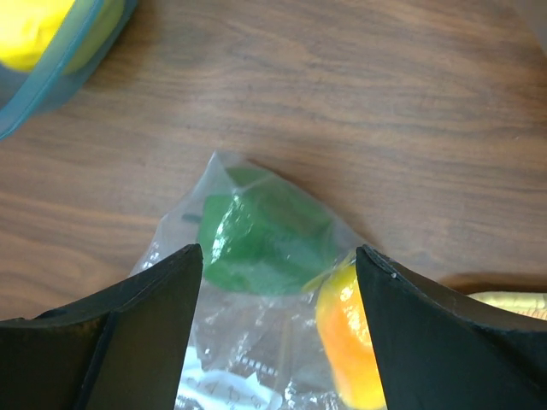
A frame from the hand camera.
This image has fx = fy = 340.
To nest the yellow bell pepper located at (29, 21) onto the white label located at (217, 389), which horizontal direction must the yellow bell pepper located at (29, 21) move as the camera sees it: left or right?
=> right
To measure how far the yellow bell pepper located at (29, 21) is from the gripper, holding the tape's zero end at the gripper, which way would the tape run as seen from the camera, left or right?
=> left
Picture a shutter sliding up over the image from the bottom. Which gets covered first: the white label located at (217, 389) or the yellow bell pepper located at (29, 21)?
=> the white label
With y measured upward from the image's bottom edge, which of the white label located at (217, 389) or the yellow bell pepper located at (29, 21) comes first when sorting by y descending?
=> the yellow bell pepper
